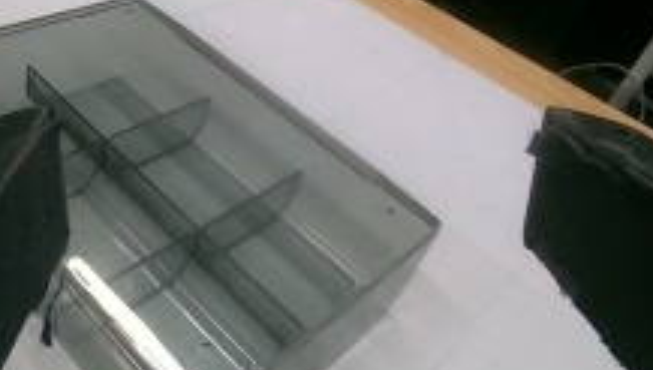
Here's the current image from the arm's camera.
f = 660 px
the box @ (x=167, y=203) z-depth (mm): 247
depth reading for pixel (x=519, y=70) (mm): 506
pixel (x=630, y=326) distance from lens (mm): 84
depth reading for pixel (x=94, y=43) (mm): 301
pixel (x=109, y=188) z-depth (mm): 267
